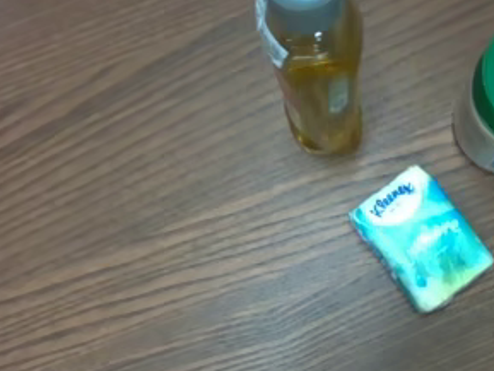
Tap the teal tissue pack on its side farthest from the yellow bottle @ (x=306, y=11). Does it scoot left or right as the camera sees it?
left
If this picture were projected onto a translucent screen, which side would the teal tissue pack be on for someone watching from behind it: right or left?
left
